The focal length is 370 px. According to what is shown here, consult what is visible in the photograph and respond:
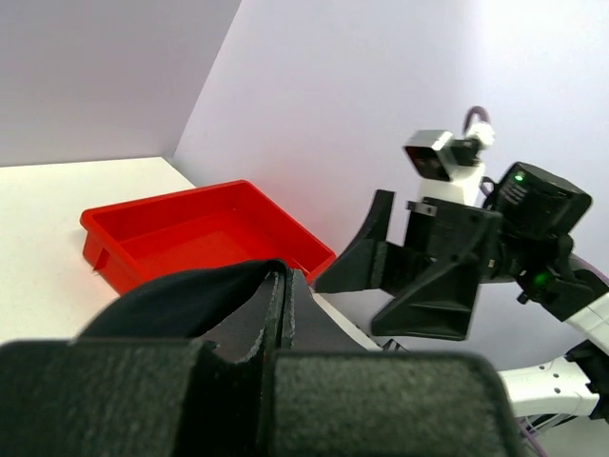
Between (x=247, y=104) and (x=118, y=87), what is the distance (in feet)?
0.895

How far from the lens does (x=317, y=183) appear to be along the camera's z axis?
2.735 feet

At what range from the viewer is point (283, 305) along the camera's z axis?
0.105 m

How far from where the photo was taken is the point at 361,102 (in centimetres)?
75.8

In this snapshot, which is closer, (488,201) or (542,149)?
(488,201)

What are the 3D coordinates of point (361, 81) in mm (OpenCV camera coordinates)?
(117, -302, 749)

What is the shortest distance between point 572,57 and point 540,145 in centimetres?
14.4

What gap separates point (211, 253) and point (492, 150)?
566 mm

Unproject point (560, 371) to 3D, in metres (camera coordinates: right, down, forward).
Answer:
(0.351, 0.192, 0.502)

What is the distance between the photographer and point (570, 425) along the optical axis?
0.805m

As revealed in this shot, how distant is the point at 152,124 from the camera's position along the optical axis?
83.8 centimetres

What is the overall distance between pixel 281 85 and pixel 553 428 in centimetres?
97.1

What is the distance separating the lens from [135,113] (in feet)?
2.557

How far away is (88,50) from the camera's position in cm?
61.1

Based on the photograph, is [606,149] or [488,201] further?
[606,149]

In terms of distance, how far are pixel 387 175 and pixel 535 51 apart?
0.325 metres

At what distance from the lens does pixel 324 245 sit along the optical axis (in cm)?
84.8

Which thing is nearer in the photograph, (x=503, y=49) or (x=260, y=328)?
(x=260, y=328)

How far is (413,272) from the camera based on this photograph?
0.334 m

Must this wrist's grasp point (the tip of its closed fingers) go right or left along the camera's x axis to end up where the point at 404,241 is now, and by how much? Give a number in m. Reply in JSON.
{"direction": "right", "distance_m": 0.105}

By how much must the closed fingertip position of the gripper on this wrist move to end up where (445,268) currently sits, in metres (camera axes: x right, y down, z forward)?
(0.110, 0.009, 0.123)

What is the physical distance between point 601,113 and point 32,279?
2.957 feet

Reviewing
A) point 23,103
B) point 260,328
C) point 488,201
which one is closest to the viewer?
point 260,328

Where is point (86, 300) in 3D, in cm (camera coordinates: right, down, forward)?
(-29.9, 9.6, 50.9)

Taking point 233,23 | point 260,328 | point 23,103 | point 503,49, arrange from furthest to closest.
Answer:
point 233,23, point 503,49, point 23,103, point 260,328

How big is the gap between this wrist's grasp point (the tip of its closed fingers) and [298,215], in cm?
72.3

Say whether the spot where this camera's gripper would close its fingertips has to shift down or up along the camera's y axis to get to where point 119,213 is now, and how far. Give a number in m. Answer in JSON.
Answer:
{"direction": "up", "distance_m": 0.044}
